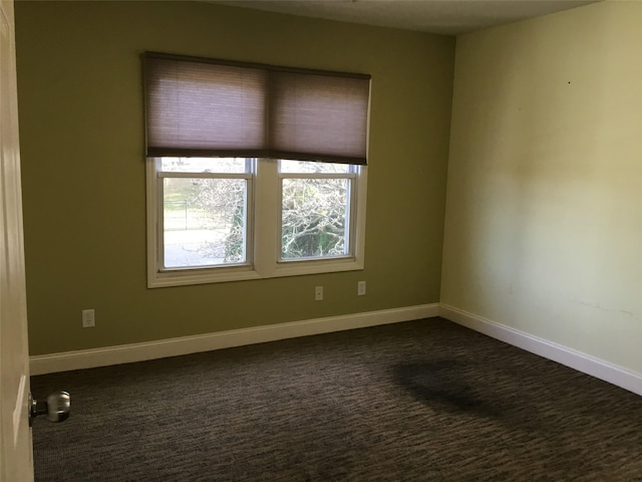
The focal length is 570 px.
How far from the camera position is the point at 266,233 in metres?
4.32

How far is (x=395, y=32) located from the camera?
4.60 m

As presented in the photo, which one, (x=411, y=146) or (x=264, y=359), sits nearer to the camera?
(x=264, y=359)

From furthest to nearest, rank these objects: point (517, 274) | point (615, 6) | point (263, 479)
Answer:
point (517, 274), point (615, 6), point (263, 479)

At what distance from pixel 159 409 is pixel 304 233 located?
1.84 m

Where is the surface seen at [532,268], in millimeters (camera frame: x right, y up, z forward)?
(1594, -208, 4324)

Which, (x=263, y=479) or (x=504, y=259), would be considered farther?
(x=504, y=259)

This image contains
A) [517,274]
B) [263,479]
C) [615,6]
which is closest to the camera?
[263,479]

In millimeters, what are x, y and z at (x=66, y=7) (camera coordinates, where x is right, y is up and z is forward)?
(-1548, 1419, 3486)

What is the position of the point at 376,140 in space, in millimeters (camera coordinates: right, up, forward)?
(452, 818, 4648)

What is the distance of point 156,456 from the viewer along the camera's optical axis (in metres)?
2.77

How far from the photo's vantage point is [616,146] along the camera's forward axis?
145 inches

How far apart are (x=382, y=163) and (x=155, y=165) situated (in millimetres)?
1832

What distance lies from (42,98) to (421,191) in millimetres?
2985

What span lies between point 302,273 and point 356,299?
583 millimetres

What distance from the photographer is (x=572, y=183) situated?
3979mm

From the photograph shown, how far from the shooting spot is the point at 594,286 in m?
3.86

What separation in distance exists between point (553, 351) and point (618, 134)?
1591 mm

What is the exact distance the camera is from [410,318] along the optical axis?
508cm

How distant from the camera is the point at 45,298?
3.67 m

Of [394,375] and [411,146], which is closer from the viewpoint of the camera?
[394,375]

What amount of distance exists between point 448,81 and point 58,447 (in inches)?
156

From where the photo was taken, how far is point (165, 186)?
13.0ft
